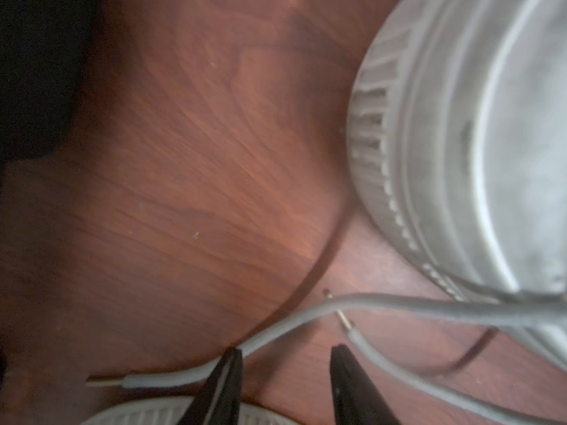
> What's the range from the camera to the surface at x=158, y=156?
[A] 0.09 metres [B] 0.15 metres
A
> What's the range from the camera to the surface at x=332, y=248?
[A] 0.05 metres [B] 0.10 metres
B
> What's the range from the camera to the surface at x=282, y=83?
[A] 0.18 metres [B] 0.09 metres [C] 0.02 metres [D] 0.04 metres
B
